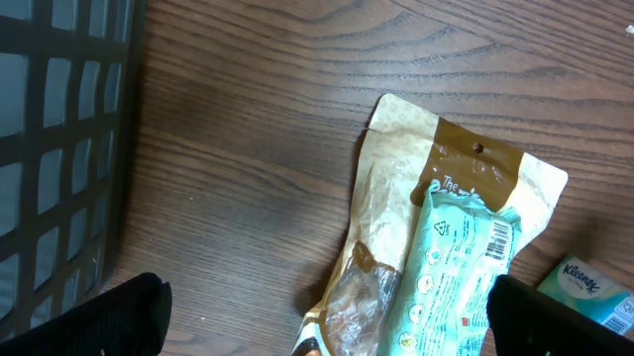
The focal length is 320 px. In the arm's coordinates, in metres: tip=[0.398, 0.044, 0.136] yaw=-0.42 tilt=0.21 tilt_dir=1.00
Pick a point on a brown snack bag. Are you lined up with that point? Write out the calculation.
Brown snack bag: at (423, 153)
Going straight down, the gripper lands at: (311, 176)
Gap right in the image ≈ 0.074 m
Gap up in the image ≈ 0.020 m
Image right, in the arm's axes = (cos(yaw), sin(yaw)) = (cos(-0.42), sin(-0.42)) = (0.913, -0.408)
Image up, in the arm's axes = (-sin(yaw), cos(yaw)) = (0.408, 0.913)
Move = gap right × image right + gap up × image up = 0.074 × (0.913, -0.408) + 0.020 × (0.408, 0.913) = (0.076, -0.012) m
Goal = tip + move = (0.398, 0.044) + (0.076, -0.012) = (0.474, 0.032) m
Length of the move = √(0.076² + (-0.012)²) = 0.077 m
Lined up (within 0.02 m)? 0.077 ≥ 0.02, so no
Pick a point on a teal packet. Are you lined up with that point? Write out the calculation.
Teal packet: at (468, 236)
Going straight down, the gripper lands at: (311, 176)
Gap right in the image ≈ 0.100 m
Gap up in the image ≈ -0.030 m
Image right, in the arm's axes = (cos(yaw), sin(yaw)) = (cos(-0.42), sin(-0.42)) = (0.913, -0.408)
Image up, in the arm's axes = (-sin(yaw), cos(yaw)) = (0.408, 0.913)
Move = gap right × image right + gap up × image up = 0.100 × (0.913, -0.408) + (-0.030) × (0.408, 0.913) = (0.079, -0.068) m
Goal = tip + move = (0.398, 0.044) + (0.079, -0.068) = (0.477, -0.024) m
Length of the move = √(0.079² + (-0.068)²) = 0.104 m
Lined up (within 0.02 m)? 0.104 ≥ 0.02, so no
